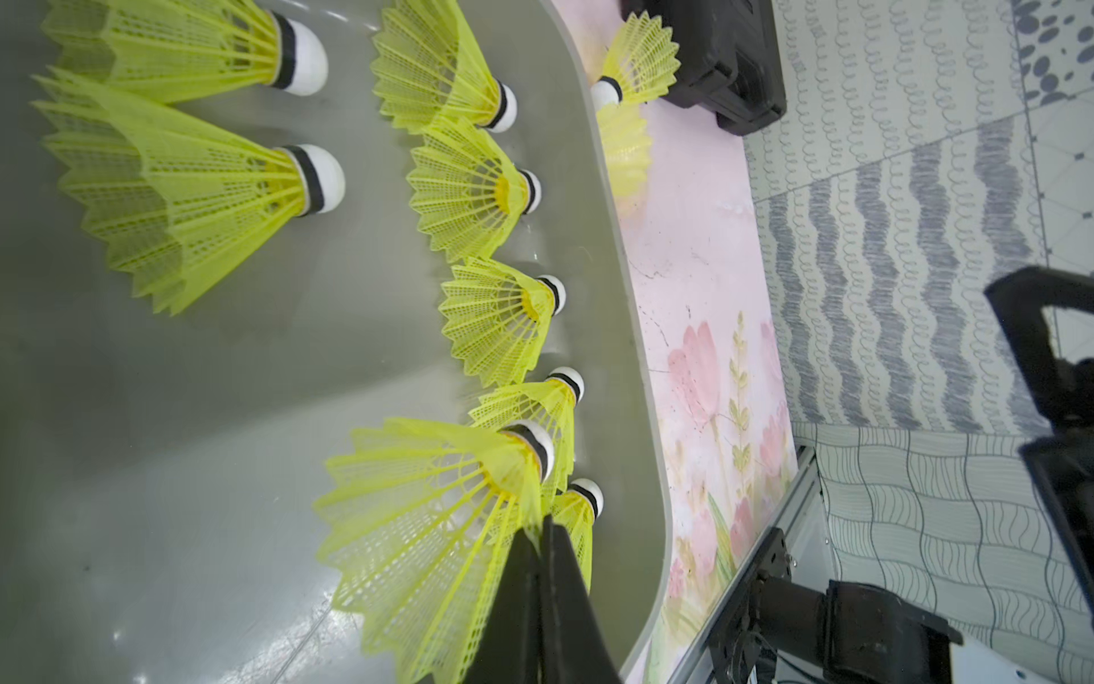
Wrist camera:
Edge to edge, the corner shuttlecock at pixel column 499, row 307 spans 6 centimeters.
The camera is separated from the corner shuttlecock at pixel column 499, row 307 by 23 centimeters.
